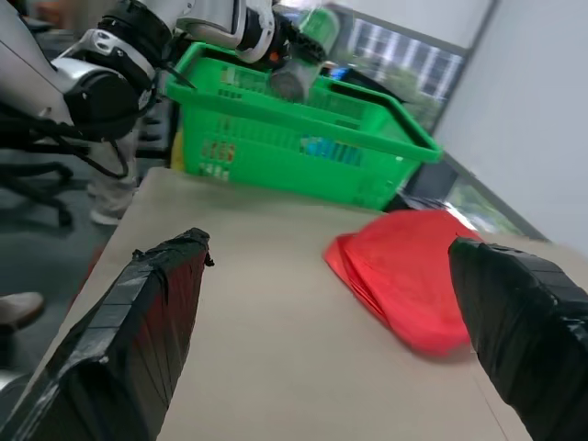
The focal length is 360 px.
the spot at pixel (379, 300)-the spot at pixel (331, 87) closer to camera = spot at pixel (379, 300)
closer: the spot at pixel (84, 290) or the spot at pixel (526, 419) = spot at pixel (526, 419)
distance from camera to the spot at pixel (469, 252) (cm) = 9.0
